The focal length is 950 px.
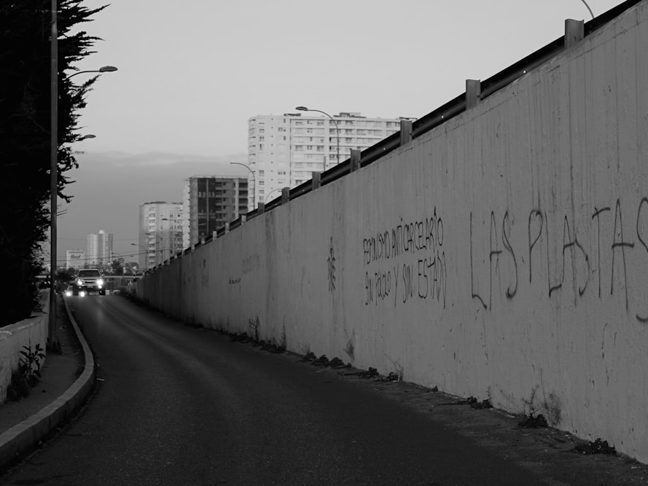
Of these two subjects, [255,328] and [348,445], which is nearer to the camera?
[348,445]

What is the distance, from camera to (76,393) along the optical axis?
506 inches

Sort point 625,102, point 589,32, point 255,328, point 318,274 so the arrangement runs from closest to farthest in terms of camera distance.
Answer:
point 625,102
point 589,32
point 318,274
point 255,328

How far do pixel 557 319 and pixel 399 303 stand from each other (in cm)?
583

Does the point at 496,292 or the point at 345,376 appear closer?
the point at 496,292

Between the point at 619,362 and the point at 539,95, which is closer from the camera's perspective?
the point at 619,362

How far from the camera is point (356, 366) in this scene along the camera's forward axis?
691 inches

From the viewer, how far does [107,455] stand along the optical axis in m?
8.87

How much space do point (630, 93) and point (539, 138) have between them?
2.02m

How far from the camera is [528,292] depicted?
33.5ft

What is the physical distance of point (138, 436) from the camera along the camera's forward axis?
10048 mm

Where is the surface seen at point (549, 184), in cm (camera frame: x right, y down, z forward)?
(227, -59, 960)

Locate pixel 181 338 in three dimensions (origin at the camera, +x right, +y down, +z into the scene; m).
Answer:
(-4.59, 3.07, 30.56)

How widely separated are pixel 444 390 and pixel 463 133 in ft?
11.6

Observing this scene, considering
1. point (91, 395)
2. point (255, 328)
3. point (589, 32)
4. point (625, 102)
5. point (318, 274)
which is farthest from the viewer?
point (255, 328)

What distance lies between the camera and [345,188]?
60.7ft

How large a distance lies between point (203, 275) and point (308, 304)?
19.3 meters

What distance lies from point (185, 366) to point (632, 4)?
12997 millimetres

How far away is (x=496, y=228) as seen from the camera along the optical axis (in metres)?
11.2

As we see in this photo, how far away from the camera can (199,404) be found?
504 inches

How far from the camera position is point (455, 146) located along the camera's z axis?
12679 millimetres

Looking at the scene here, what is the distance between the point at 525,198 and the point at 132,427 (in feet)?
16.6

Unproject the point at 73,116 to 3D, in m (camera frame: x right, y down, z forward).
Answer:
(-8.47, -4.30, 32.25)
